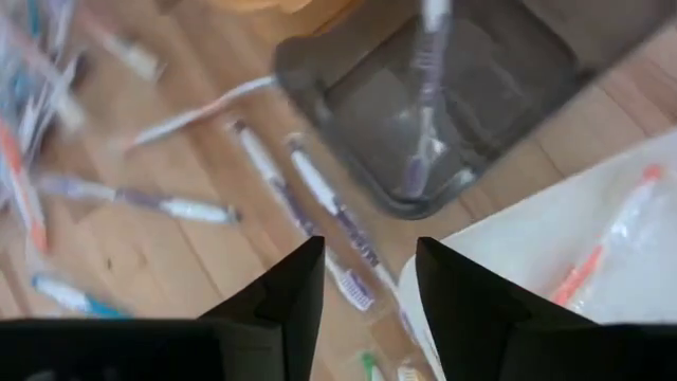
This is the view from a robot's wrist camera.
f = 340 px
1. The toothbrush seen at 55,184, left or right of the fingertips, and how much? Measure in centimeters. Round it.
28 to the left
2. Along the direction of approach, how far does the toothbrush seen at 55,184 lie ahead of the tips? Measure in centimeters. Round it.
20
